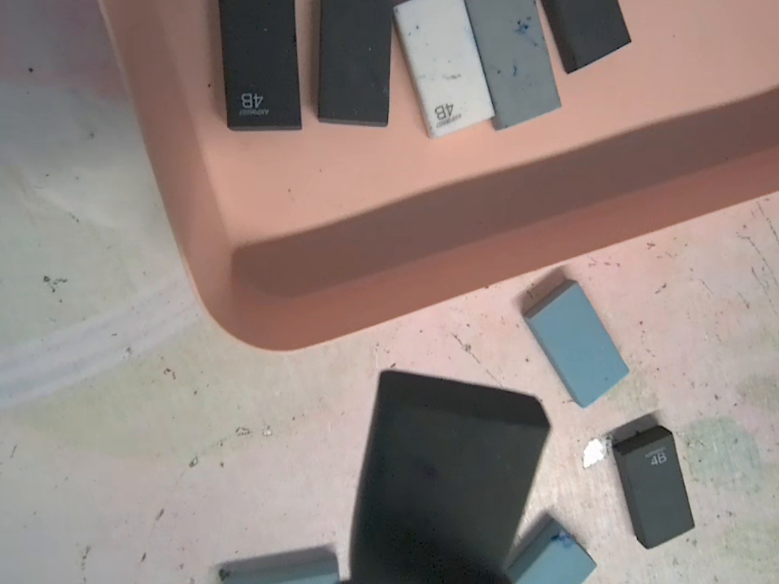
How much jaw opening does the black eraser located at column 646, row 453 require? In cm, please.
~2.7 cm
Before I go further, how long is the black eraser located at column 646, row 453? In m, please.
~0.049 m
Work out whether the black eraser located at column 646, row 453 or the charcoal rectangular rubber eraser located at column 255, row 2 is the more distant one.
the black eraser
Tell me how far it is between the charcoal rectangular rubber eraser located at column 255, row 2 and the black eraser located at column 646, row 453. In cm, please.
~22.5 cm
